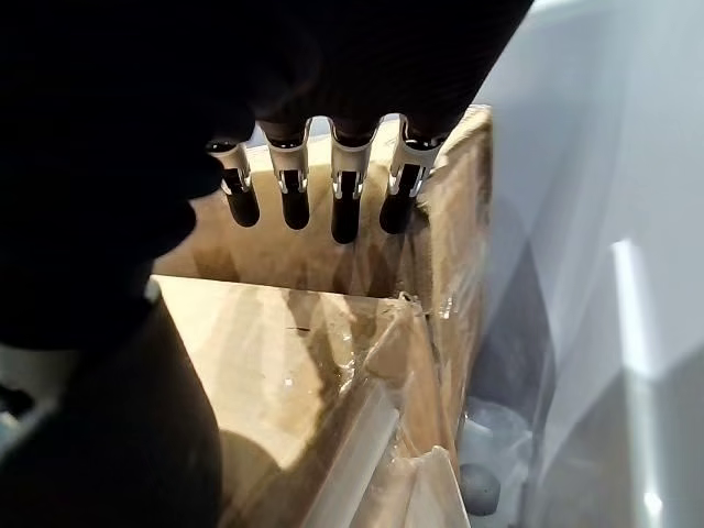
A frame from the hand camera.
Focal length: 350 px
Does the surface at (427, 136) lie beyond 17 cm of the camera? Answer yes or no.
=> No.
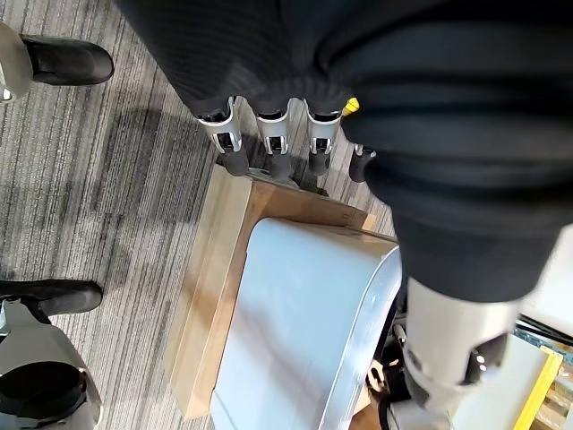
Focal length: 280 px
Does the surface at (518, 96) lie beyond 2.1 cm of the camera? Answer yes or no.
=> Yes.
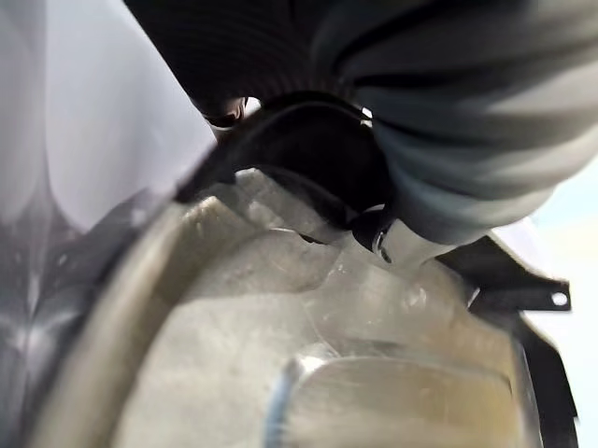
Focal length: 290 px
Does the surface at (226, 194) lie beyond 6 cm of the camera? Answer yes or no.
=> Yes.
